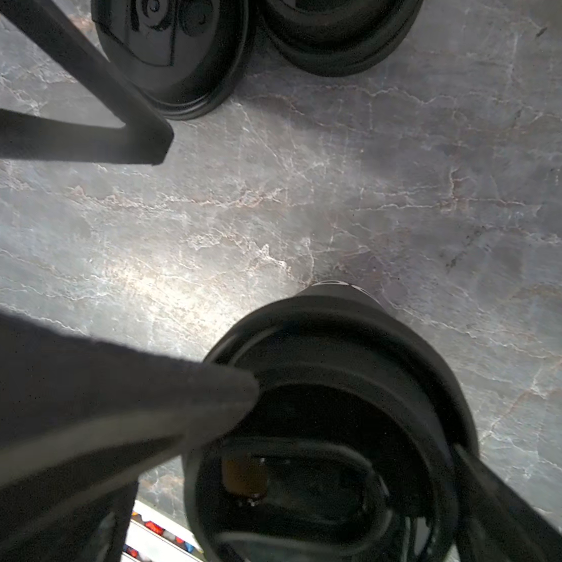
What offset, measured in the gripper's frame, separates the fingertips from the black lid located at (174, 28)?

55 mm to the left, 113 mm up and 140 mm forward

